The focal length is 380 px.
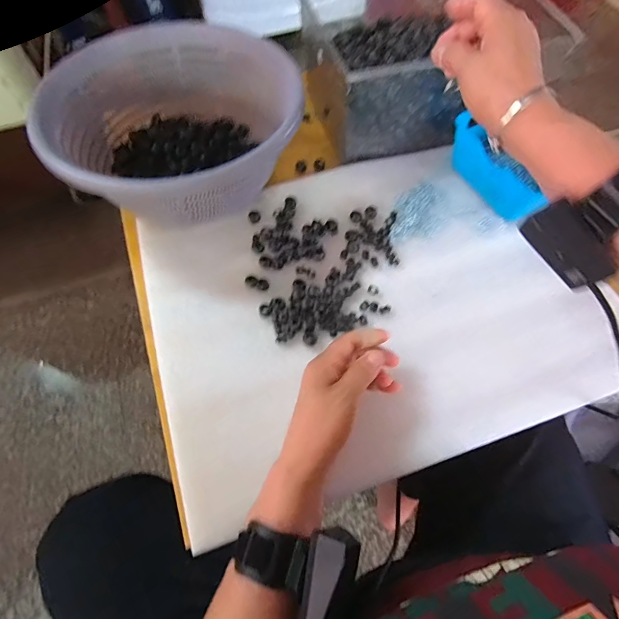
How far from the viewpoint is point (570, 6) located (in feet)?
5.745

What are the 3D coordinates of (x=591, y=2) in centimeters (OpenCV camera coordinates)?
(135.3, -147.2, 181.7)

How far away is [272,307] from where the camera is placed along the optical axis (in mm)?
414

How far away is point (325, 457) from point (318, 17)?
5.273 feet

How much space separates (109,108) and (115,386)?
0.619 meters

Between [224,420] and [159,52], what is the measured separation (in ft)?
1.557

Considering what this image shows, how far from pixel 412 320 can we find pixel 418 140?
0.273 metres

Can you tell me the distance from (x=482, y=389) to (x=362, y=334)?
152mm

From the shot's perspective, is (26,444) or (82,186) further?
(26,444)

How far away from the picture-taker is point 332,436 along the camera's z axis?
1.025 feet

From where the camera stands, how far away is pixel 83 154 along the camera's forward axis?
458 mm

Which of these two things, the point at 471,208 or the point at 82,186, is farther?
the point at 471,208

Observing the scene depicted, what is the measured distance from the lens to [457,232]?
47.6cm

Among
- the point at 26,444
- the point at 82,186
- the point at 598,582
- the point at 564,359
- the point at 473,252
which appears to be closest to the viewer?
the point at 598,582

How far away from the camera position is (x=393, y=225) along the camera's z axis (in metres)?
0.471

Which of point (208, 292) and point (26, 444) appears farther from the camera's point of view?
point (26, 444)

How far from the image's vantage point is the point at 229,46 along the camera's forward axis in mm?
495

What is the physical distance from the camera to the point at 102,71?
1.555 feet

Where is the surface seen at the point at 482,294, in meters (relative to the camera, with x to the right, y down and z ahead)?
(0.203, -0.018, 0.445)

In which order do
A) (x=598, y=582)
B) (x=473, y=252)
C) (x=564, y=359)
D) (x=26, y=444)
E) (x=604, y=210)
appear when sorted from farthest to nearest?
(x=26, y=444), (x=473, y=252), (x=564, y=359), (x=604, y=210), (x=598, y=582)

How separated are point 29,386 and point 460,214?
39.09 inches

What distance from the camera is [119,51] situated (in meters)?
0.475

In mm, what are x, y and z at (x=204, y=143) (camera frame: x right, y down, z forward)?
(-142, -224, 511)
